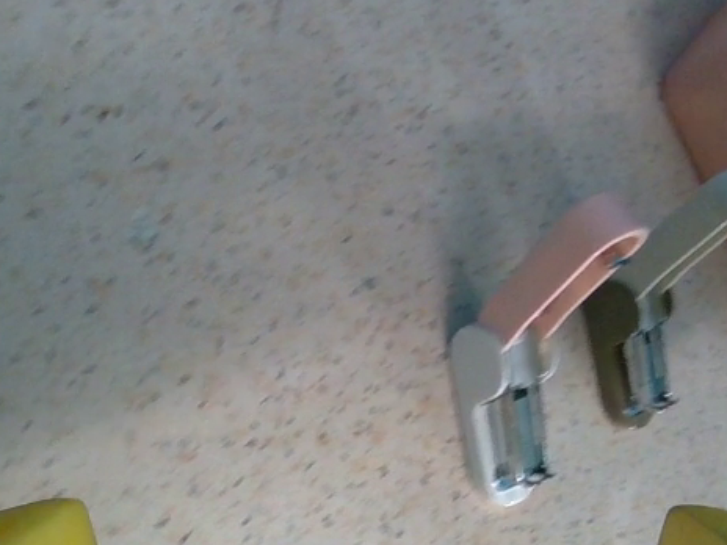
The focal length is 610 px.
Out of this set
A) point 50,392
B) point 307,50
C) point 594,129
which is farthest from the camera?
point 594,129

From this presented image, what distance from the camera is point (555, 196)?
25.8cm

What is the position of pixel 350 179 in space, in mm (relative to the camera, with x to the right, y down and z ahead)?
(-4, -30, 202)

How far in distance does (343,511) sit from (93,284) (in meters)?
0.098

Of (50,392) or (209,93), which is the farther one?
(209,93)

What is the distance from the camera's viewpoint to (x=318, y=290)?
0.190 meters

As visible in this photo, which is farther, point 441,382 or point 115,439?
point 441,382

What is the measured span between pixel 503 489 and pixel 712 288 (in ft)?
0.616

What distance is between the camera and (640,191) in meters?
0.293

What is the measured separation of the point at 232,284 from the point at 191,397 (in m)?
0.034

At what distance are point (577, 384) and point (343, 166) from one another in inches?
5.25

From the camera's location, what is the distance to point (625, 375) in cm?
24.9

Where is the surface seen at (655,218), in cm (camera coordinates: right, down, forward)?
(14.2, -2.6, 29.7)

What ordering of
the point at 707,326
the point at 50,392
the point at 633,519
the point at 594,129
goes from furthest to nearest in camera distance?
1. the point at 707,326
2. the point at 594,129
3. the point at 633,519
4. the point at 50,392

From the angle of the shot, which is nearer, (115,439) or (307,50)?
(115,439)

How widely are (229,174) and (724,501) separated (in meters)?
0.290

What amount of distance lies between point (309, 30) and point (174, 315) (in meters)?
0.103

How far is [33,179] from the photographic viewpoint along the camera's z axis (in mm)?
151

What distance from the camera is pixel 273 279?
18.2 cm

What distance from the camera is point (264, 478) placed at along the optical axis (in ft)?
0.562

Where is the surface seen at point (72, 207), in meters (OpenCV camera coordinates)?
(-0.074, -0.016, 0.155)

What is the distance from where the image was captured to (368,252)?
202mm

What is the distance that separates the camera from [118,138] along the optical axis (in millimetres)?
164
